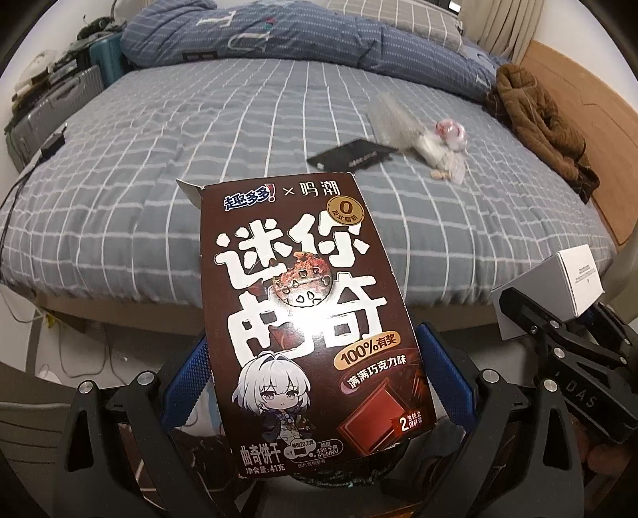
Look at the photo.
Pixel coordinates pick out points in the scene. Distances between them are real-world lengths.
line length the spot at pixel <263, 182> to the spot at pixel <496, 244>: 30.2 centimeters
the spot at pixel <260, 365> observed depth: 9.0 centimeters
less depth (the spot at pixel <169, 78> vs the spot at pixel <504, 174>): The spot at pixel <504, 174>
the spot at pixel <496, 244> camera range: 26.7 centimeters
